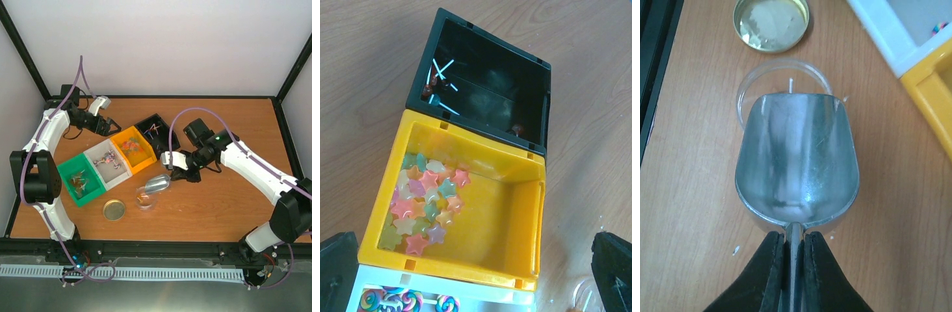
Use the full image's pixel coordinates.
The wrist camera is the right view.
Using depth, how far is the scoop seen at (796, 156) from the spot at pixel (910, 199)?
7.0 inches.

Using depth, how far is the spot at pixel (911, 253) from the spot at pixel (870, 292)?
2.1 inches.

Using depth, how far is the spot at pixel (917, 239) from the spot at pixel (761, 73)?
9.3 inches.

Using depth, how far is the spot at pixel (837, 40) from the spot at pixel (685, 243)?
10.7 inches.

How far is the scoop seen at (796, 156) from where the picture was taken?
5.1 inches.

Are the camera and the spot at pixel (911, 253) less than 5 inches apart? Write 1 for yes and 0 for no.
0

